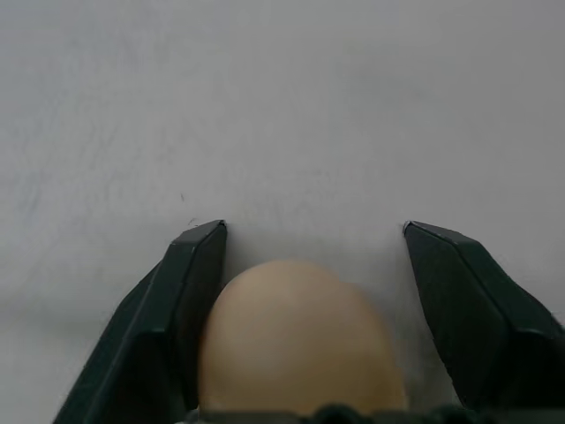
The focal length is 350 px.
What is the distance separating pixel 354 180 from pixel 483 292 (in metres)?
0.056

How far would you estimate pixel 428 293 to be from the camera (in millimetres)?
85

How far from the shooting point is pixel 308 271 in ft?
0.271

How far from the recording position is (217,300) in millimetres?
81

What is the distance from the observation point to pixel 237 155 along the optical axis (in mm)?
118

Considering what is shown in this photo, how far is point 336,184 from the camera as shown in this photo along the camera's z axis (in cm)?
11.2

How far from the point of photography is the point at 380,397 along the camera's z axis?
0.068 meters

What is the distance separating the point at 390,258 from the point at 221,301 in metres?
0.051

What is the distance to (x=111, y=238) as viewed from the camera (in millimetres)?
102

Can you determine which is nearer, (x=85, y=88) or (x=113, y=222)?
(x=113, y=222)

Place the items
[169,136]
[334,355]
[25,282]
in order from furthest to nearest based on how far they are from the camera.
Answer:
[169,136] → [25,282] → [334,355]

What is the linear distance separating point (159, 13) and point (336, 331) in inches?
6.22

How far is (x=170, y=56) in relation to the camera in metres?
0.142

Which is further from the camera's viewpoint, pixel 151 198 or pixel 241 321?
pixel 151 198

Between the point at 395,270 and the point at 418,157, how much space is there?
0.043 m

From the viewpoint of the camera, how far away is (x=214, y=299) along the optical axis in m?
0.087

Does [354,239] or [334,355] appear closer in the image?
[334,355]

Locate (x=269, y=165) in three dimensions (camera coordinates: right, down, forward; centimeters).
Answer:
(-0.4, -1.6, 11.5)

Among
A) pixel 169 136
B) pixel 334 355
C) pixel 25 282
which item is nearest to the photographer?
pixel 334 355

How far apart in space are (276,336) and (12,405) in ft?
0.213

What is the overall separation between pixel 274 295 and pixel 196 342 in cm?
1.8

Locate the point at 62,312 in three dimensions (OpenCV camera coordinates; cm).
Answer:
(-5.8, 2.6, 9.0)

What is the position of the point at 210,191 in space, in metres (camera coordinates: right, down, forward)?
(-0.023, -0.007, 0.111)
